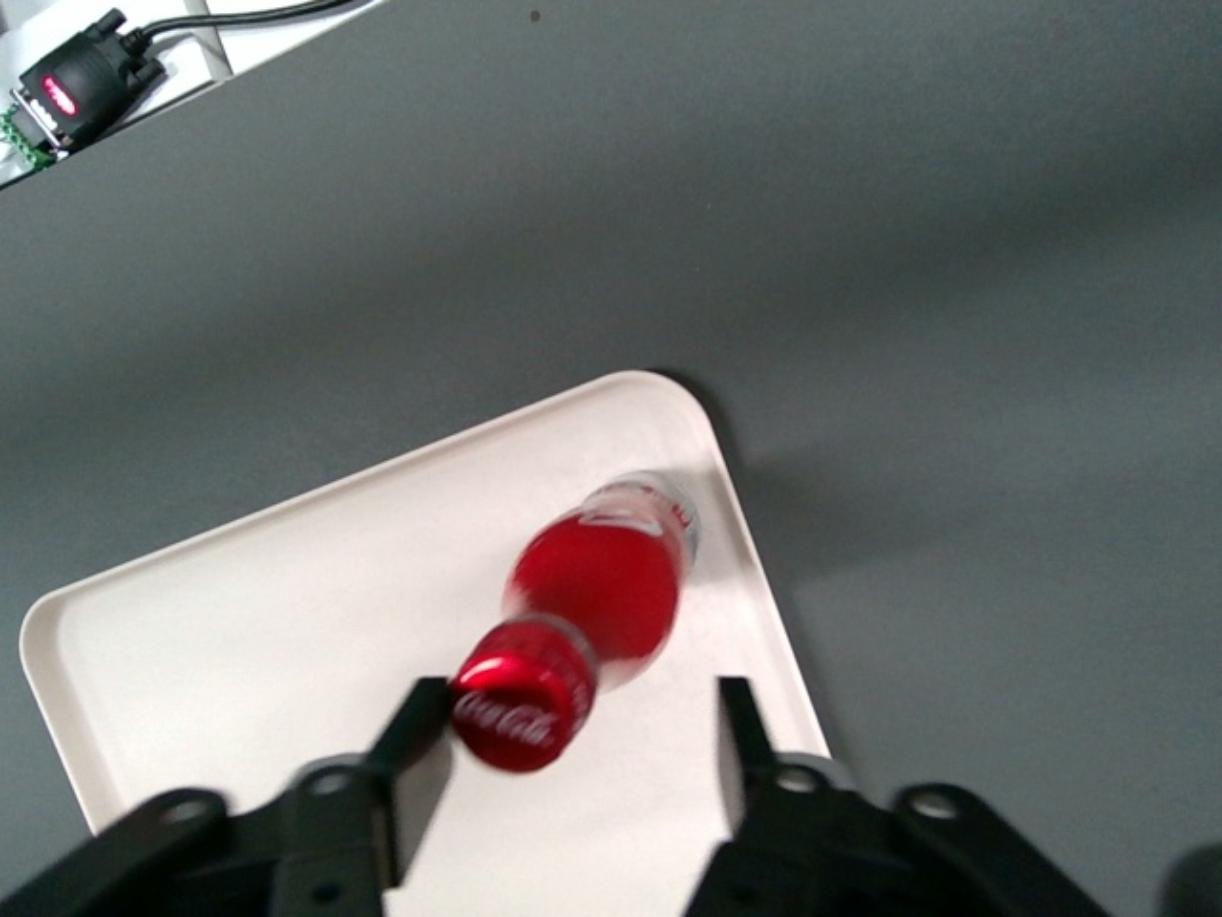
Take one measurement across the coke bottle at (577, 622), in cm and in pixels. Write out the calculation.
Real size ≈ 4.3 cm
Opposite edges: (515, 561), (631, 675)
Size in the image = √((631 - 515)² + (675 - 561)²) = 163 px
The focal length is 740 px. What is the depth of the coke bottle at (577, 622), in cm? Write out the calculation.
Distance from the camera = focal length × real size / size in the image = 740 × 4.3 / 163 = 19.5 cm
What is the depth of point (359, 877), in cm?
7.9
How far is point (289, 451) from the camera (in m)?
0.344
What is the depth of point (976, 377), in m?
0.295
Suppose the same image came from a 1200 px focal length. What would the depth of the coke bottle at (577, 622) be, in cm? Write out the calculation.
Distance from the camera = focal length × real size / size in the image = 1200 × 4.3 / 163 = 31.7 cm
